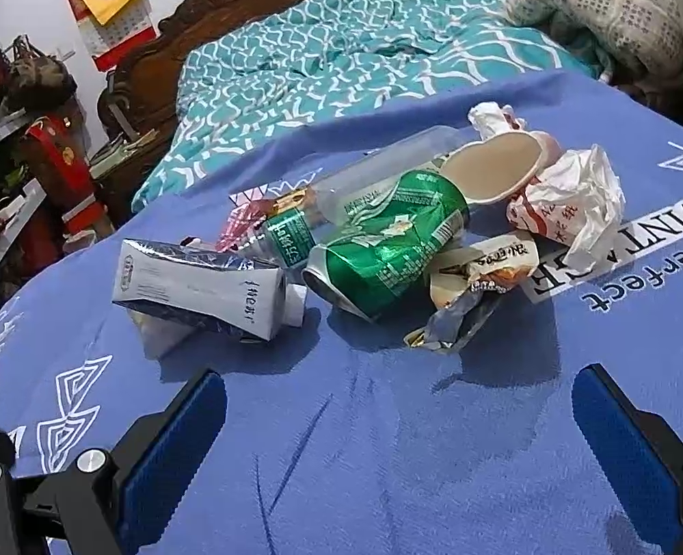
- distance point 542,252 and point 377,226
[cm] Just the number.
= 11.3
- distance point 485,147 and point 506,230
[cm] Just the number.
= 6.3
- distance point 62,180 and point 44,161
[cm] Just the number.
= 13.4
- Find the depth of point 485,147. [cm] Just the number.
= 28.0
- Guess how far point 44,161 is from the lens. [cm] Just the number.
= 155.0
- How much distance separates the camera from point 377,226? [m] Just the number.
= 0.262
